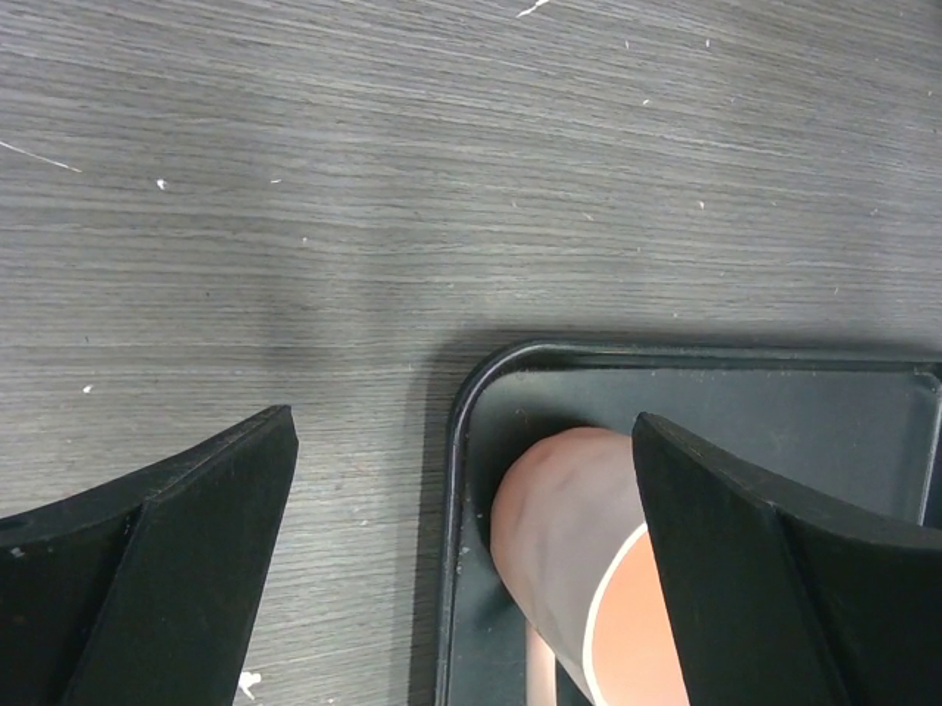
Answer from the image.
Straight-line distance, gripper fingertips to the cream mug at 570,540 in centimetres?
6.6 centimetres in a straight line.
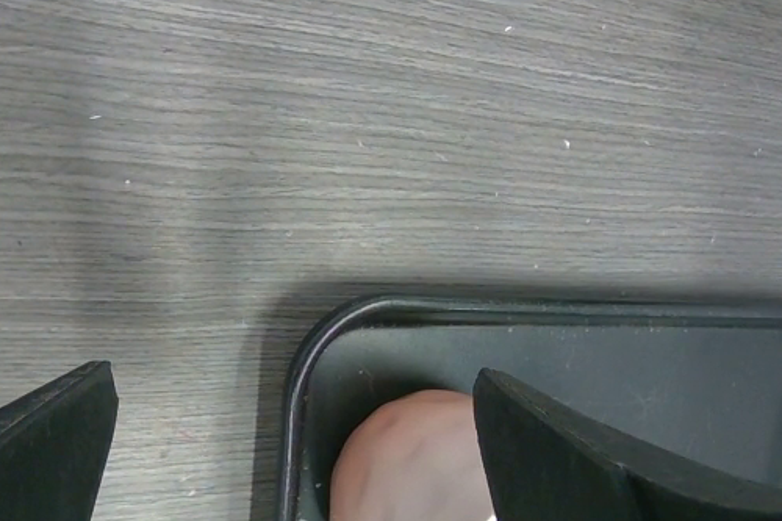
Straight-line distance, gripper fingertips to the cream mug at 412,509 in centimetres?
6.6 centimetres in a straight line.
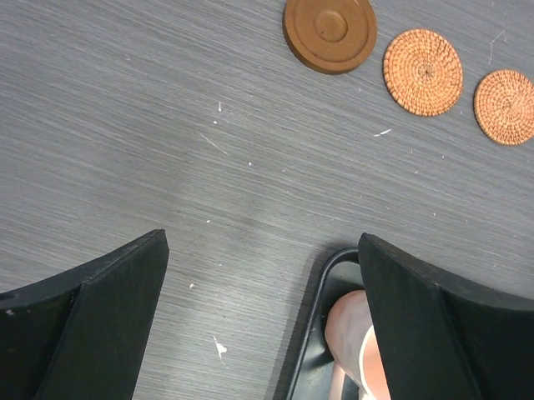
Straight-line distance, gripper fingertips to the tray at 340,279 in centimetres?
22.8 centimetres in a straight line.
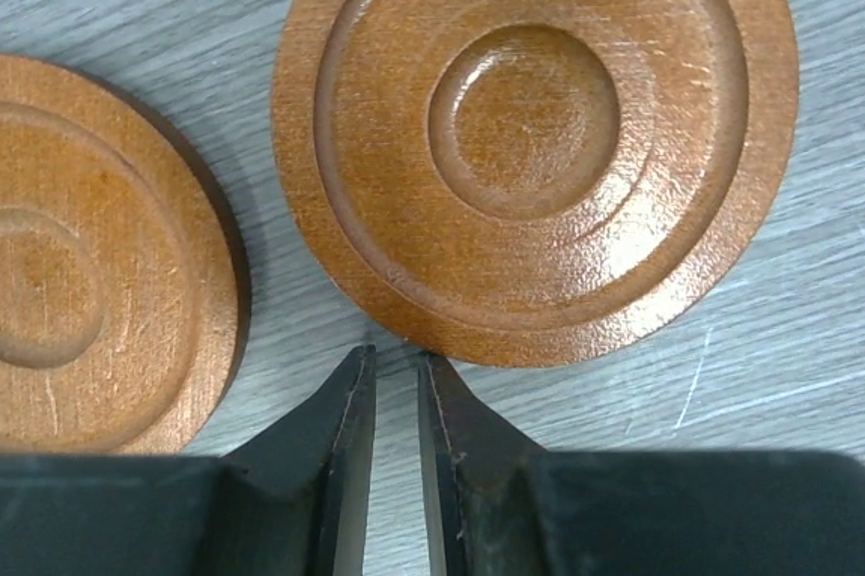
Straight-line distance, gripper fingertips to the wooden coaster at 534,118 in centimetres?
6.7 centimetres in a straight line.
